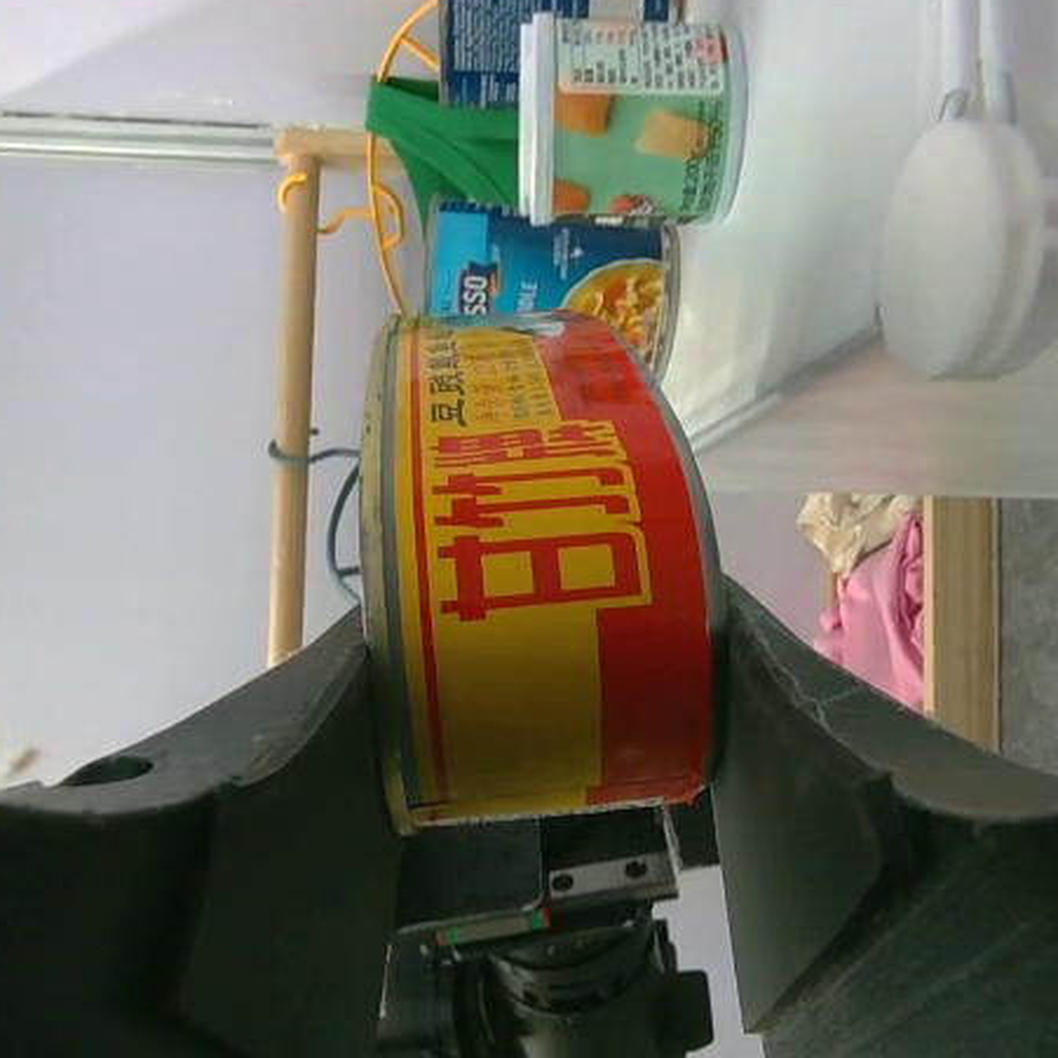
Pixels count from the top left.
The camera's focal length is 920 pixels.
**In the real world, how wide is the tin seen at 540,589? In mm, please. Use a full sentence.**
The physical width of the tin seen at 540,589 comes out to 43 mm.

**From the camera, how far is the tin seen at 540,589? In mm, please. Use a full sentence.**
Seen from the camera, the tin seen at 540,589 lies at a depth of 108 mm.

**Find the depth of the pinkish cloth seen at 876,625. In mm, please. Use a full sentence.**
Measured from the camera, the pinkish cloth seen at 876,625 is 781 mm away.

